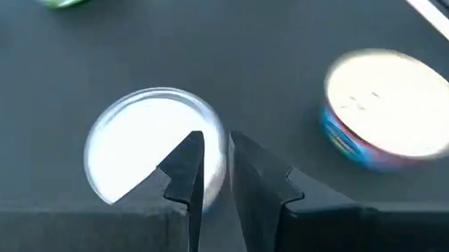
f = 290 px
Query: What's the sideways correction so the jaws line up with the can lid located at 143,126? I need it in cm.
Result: Close to 3.9 cm to the left.
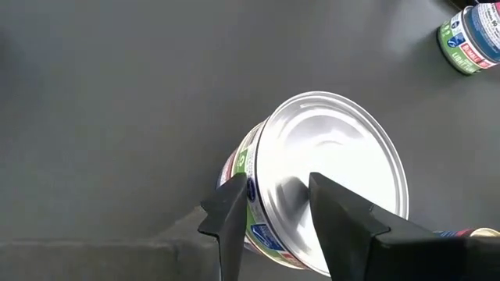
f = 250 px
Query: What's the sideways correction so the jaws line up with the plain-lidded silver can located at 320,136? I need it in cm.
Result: Close to 2.3 cm to the right.
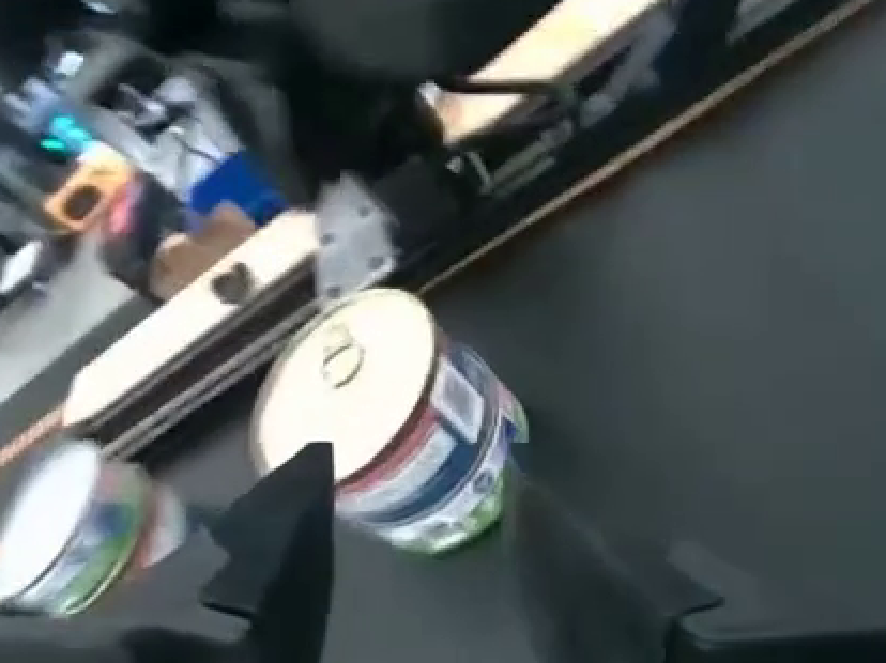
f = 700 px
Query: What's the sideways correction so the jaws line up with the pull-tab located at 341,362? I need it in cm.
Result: Close to 1.9 cm to the left.
